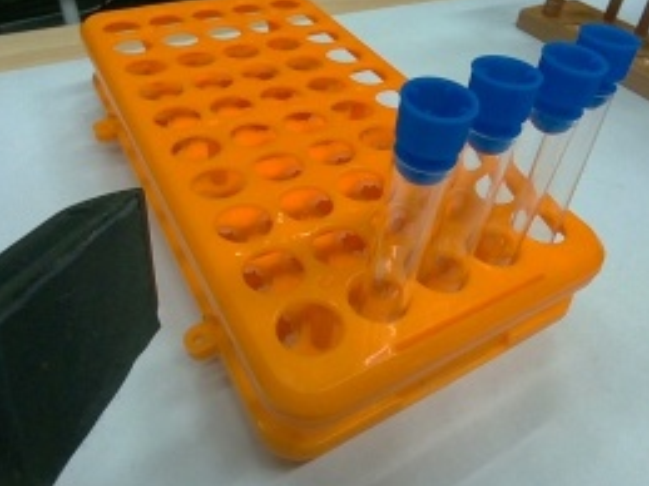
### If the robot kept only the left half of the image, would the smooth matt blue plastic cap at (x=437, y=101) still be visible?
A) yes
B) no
B

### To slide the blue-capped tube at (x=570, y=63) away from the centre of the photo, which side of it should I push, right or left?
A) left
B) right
A

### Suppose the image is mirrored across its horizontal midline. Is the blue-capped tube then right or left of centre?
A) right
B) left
A

